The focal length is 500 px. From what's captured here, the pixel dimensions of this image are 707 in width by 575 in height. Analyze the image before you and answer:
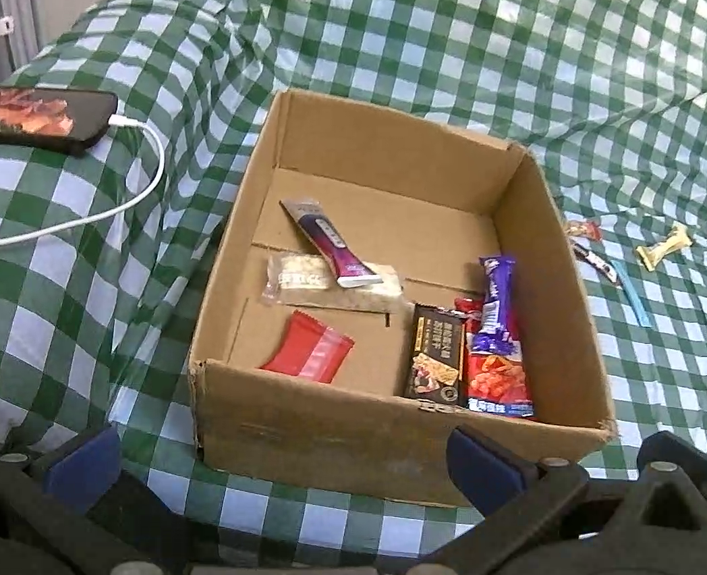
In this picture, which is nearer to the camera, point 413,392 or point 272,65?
point 413,392

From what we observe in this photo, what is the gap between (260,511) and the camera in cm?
33.3

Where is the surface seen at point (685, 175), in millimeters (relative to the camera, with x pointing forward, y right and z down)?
(726, 591, -199)

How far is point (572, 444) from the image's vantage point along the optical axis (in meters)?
0.285

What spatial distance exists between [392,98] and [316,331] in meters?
0.438

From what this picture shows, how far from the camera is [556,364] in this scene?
1.233 feet

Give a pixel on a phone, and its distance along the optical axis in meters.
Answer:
[22, 118], 0.303 meters

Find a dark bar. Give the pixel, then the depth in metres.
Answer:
[438, 363], 0.389 metres

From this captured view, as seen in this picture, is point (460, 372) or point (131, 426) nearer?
point (131, 426)

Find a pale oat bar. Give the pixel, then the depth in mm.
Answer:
(302,280), 405 mm

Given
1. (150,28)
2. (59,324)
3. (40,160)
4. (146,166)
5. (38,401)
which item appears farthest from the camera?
(150,28)

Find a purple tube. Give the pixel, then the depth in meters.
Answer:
[329, 245], 0.424 meters

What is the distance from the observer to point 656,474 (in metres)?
0.085

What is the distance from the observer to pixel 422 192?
21.69 inches

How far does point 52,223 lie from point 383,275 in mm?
269

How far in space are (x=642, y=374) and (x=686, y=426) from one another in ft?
0.266

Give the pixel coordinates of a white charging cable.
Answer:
[32, 235]

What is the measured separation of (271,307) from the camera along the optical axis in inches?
16.01

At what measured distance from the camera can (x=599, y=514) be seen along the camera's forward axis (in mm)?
83

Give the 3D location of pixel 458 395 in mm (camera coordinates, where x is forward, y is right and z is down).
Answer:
(381, 83, 83)

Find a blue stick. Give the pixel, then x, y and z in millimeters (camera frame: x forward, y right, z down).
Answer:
[637, 299], at (568, 365, 11)

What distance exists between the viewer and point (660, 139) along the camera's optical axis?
70.7 cm

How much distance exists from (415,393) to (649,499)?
0.966ft
